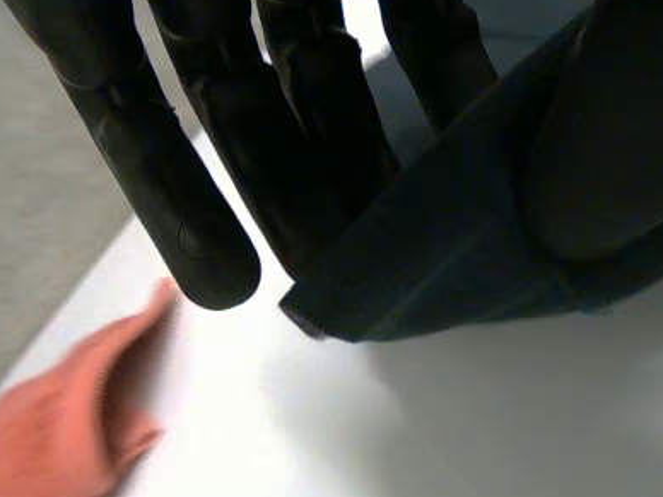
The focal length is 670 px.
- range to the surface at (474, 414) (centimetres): 17.4
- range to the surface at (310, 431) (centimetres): 21.8
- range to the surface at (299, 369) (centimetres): 24.5
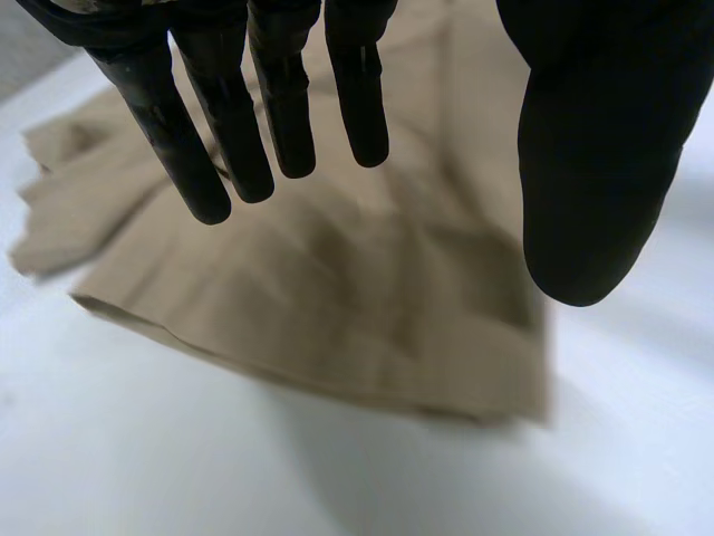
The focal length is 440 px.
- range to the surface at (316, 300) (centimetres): 22.1
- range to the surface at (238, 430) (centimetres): 18.8
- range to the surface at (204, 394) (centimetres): 20.2
